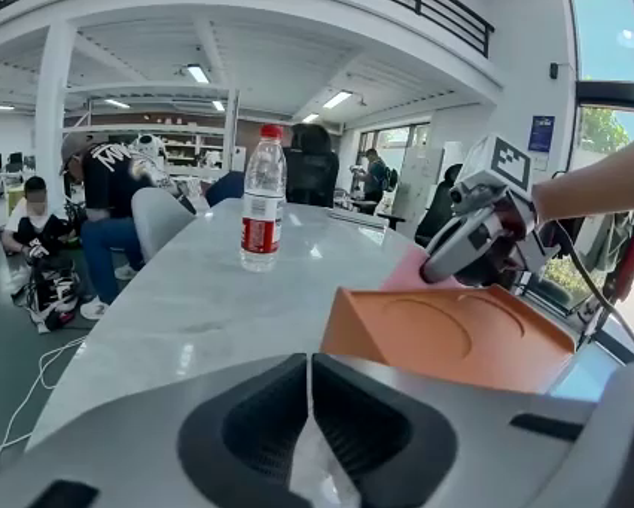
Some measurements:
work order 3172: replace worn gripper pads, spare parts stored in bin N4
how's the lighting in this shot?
bright, with daylight and ceiling lights
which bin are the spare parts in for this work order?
the spare parts are in bin N4.
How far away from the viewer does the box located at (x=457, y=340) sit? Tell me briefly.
Approximately 0.17 m.
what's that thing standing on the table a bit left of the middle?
it's a clear plastic bottle with a red cap and a red and white label.
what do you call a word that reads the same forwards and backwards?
it's called a palindrome.
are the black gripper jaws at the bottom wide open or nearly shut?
nearly shut
